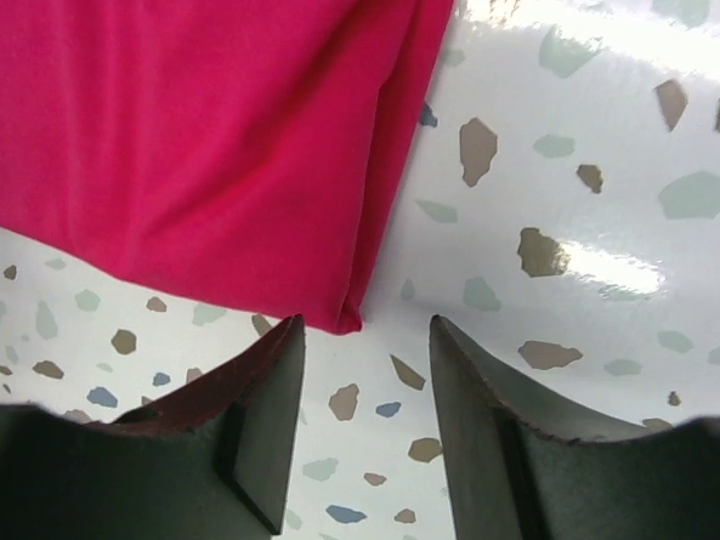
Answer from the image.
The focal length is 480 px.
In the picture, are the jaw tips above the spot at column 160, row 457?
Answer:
Yes.
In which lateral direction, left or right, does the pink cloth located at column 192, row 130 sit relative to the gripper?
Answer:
It's left for the pink cloth located at column 192, row 130.
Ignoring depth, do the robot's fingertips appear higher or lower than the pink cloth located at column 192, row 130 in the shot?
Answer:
The robot's fingertips are lower in the shot.
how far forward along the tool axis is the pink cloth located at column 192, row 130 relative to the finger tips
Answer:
Close to 47mm.
